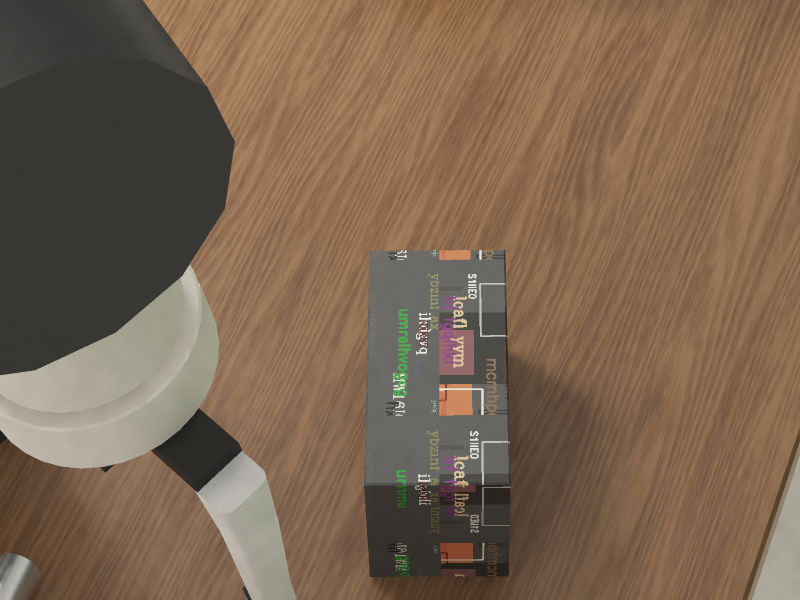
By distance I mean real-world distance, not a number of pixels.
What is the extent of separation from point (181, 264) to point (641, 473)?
492 mm

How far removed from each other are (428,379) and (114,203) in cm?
44.2

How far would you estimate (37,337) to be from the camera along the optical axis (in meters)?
0.59

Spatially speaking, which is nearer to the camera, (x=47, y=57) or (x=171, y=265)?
(x=47, y=57)

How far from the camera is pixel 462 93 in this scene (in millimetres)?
1201

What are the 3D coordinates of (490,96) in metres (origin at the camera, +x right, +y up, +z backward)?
(0.046, 0.104, -1.200)

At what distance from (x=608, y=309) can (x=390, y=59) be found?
19.7 cm

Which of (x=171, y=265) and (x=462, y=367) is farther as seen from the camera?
(x=462, y=367)

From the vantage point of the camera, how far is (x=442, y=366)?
3.290 ft

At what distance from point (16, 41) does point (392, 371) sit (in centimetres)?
48.8

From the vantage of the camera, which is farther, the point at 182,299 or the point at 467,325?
the point at 467,325

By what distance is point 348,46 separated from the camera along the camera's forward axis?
122.4 cm

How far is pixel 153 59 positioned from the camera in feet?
1.78

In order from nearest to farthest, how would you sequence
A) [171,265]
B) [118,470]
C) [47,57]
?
1. [47,57]
2. [171,265]
3. [118,470]

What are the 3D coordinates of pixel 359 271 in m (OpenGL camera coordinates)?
(-0.020, 0.014, -1.130)

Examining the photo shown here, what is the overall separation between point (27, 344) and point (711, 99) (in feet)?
2.19

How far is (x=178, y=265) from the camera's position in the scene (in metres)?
0.60

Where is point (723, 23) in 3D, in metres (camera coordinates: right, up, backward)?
(0.170, 0.145, -1.228)

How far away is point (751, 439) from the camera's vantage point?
3.491ft

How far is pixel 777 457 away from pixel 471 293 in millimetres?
160

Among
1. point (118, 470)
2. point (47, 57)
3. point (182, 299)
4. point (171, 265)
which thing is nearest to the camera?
point (47, 57)

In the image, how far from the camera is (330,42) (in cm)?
122.6

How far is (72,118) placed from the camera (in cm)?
54.0
